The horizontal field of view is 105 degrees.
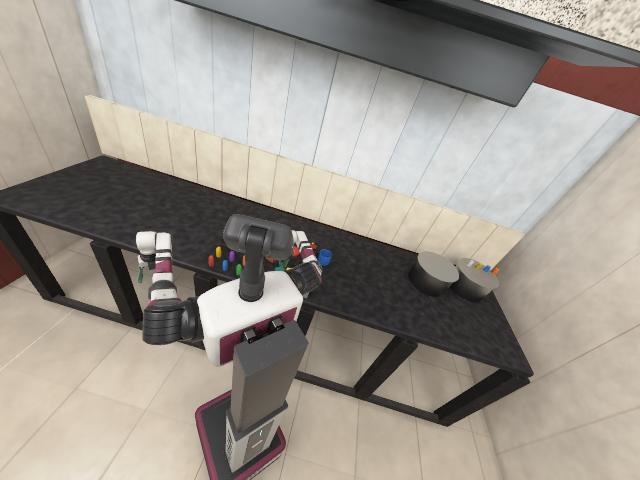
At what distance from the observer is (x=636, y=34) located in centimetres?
136.5

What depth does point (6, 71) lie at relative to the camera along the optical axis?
1.528m

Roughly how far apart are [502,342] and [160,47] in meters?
3.067

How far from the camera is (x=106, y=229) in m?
1.386

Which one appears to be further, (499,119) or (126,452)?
(499,119)

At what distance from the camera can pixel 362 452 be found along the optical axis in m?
1.610

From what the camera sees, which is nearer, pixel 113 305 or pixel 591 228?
pixel 591 228

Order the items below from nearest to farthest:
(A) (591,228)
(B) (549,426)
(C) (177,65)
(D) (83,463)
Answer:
(D) (83,463), (B) (549,426), (A) (591,228), (C) (177,65)

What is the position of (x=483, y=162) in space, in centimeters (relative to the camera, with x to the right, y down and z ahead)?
(124.6, -59.1, 187.2)

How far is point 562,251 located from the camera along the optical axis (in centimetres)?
177.2

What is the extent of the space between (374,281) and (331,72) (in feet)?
4.827

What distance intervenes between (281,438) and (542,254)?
7.420 feet

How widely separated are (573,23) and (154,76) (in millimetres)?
2800

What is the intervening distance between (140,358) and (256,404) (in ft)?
4.821

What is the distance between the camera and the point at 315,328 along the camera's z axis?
2.221m

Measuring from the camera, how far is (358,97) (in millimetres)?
1775

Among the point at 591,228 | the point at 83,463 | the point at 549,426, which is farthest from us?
the point at 591,228

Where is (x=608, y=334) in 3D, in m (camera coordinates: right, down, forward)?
(1.609, 0.527, 1.370)

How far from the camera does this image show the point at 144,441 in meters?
1.404

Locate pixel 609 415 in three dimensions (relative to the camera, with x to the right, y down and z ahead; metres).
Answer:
(1.490, 0.903, 1.264)

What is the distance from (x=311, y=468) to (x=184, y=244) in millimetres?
1550

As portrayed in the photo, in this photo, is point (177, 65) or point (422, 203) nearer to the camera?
point (422, 203)

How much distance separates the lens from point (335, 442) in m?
1.616
